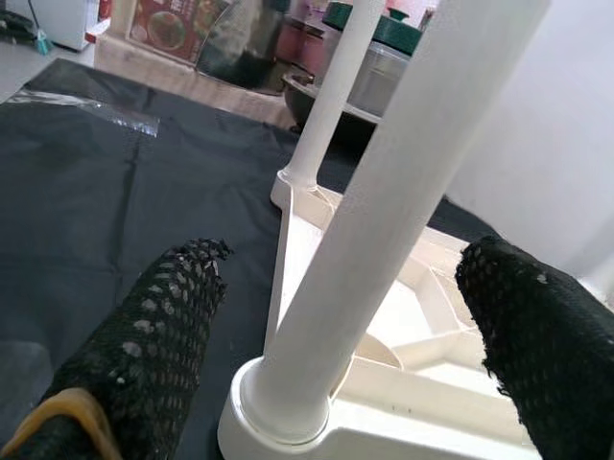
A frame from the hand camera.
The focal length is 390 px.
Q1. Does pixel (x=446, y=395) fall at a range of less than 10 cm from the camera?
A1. No.

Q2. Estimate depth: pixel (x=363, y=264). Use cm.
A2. 16.0 cm.

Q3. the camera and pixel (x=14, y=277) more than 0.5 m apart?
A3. No.

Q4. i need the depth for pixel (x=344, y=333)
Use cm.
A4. 16.9 cm.

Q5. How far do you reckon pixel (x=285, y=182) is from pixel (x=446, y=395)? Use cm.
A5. 29.1 cm.

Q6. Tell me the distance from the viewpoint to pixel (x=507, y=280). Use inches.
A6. 3.2 in.

